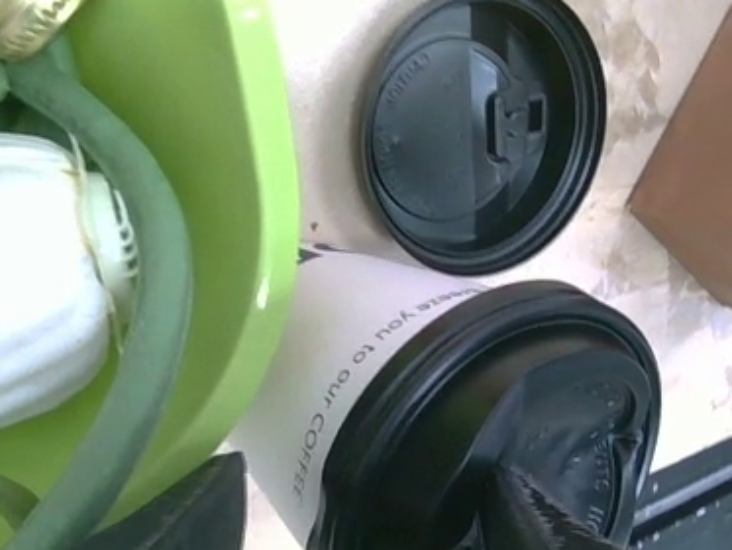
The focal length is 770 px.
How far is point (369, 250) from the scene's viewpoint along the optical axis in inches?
10.01

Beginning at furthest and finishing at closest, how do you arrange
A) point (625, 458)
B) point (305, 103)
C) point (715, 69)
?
point (715, 69), point (305, 103), point (625, 458)

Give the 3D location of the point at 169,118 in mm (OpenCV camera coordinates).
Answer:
(-37, -30, 152)

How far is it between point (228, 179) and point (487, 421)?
6.5 centimetres

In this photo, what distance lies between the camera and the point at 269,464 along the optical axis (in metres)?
0.154

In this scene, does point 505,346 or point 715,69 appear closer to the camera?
point 505,346

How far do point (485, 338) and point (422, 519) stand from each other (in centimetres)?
3.4

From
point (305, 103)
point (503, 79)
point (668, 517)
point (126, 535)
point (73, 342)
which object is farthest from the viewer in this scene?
point (668, 517)

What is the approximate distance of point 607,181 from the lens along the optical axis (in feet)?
1.022

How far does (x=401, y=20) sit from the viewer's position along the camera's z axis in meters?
0.240

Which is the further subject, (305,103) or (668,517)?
(668,517)

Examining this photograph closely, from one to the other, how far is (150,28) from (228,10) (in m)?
0.024

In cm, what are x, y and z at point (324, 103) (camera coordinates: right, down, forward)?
(-1.2, -5.0, 23.3)

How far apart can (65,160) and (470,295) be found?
0.079 metres

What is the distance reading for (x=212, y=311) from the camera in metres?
0.150

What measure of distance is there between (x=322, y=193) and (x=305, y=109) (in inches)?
1.01

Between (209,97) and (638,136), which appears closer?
(209,97)

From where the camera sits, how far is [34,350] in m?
0.131

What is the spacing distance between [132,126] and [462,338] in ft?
0.265

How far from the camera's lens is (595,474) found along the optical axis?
6.04 inches

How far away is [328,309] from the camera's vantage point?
161mm

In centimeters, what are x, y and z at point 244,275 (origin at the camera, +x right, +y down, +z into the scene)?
(-2.3, 0.0, 14.6)

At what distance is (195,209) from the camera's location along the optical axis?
6.01 inches
